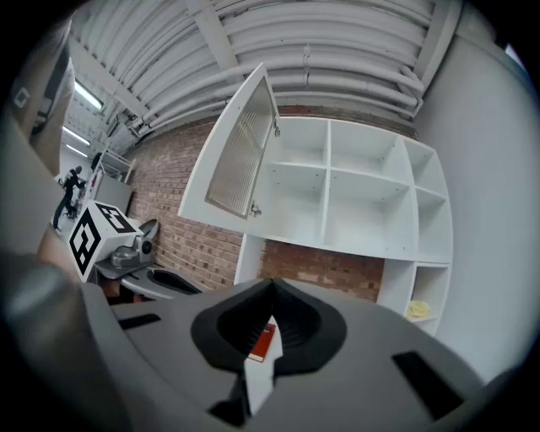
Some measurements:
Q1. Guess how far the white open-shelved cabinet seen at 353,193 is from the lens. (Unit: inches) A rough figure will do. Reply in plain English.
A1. Measured from the camera, the white open-shelved cabinet seen at 353,193 is 24 inches away.

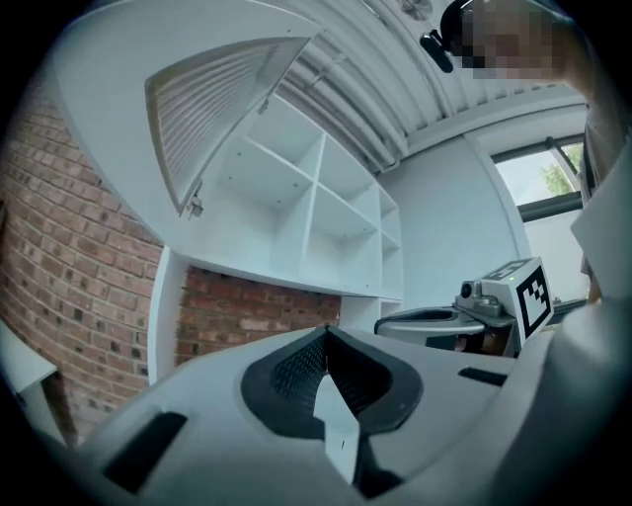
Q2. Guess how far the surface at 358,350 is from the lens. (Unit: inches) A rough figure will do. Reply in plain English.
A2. Measured from the camera, the surface at 358,350 is 3 inches away.

